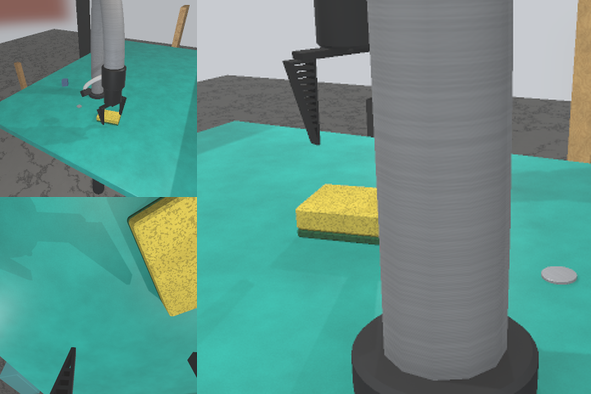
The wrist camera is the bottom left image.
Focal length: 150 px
[request] Please say if the sponge @ <180, 249> is on the left or right of the tool. Reply in plain English.
[reply] In this image, the sponge @ <180, 249> sits on the gripper's right.
